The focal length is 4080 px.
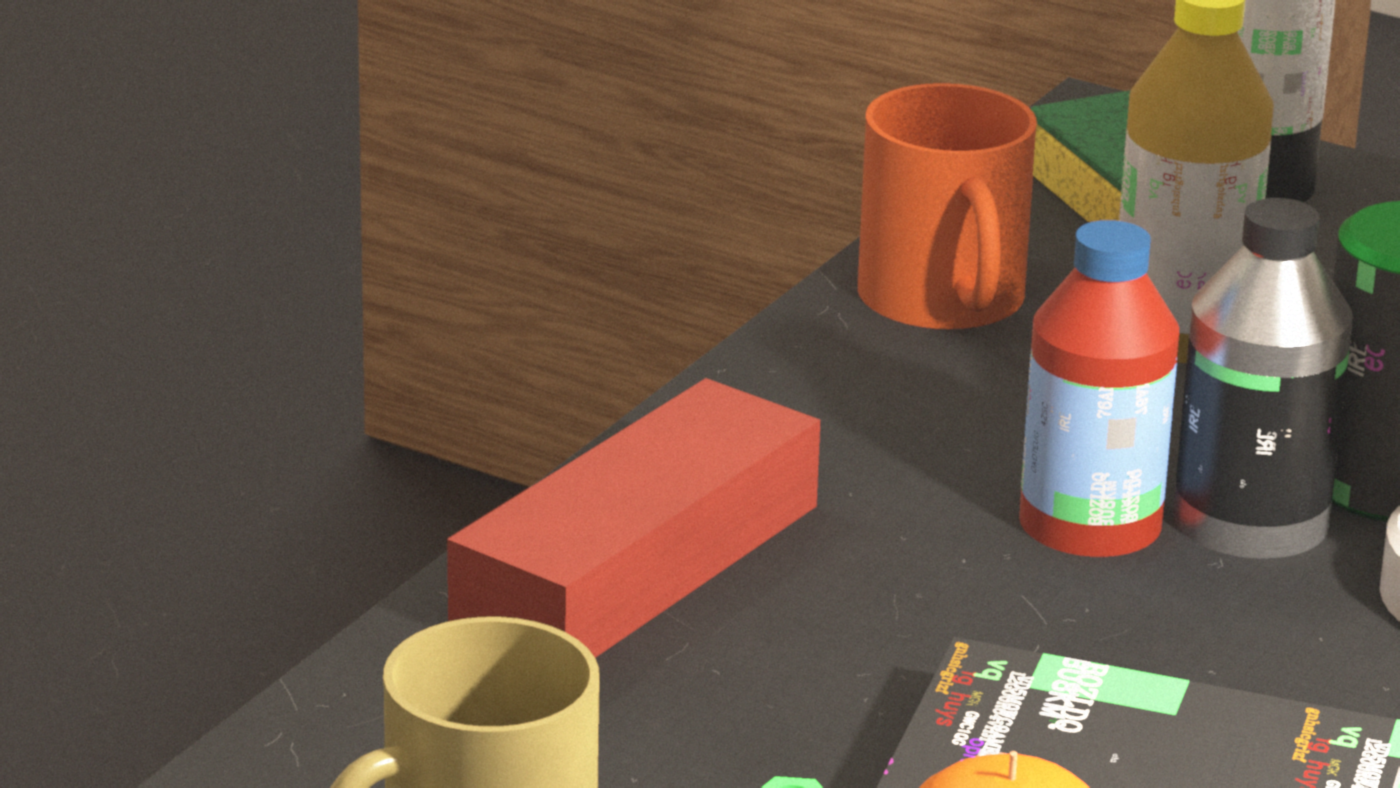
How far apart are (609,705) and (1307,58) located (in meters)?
0.570

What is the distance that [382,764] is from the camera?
1.362 m

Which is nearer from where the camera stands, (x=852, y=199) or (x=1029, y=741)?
(x=1029, y=741)

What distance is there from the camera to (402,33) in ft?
10.474

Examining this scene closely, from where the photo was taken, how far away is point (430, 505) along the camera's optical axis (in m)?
3.290

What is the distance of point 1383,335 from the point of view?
1.674m

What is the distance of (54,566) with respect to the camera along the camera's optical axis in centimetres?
319.1

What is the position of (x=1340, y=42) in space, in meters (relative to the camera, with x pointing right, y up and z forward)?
(0.460, 0.253, 2.933)

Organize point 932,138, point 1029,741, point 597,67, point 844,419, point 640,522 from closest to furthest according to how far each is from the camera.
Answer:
1. point 1029,741
2. point 640,522
3. point 844,419
4. point 932,138
5. point 597,67

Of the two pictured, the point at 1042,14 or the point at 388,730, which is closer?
the point at 388,730

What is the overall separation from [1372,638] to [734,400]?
0.926 ft

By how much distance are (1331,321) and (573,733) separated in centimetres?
43.4

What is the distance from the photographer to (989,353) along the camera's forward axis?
1843 mm

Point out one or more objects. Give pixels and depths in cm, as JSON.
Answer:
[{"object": "mug", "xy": [946, 205], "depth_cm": 183.4}]

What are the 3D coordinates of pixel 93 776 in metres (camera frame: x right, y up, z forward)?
(-0.436, -0.275, 2.933)

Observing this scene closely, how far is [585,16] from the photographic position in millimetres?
3093

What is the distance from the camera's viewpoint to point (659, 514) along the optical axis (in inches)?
63.91

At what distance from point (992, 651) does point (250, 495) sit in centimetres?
179.3
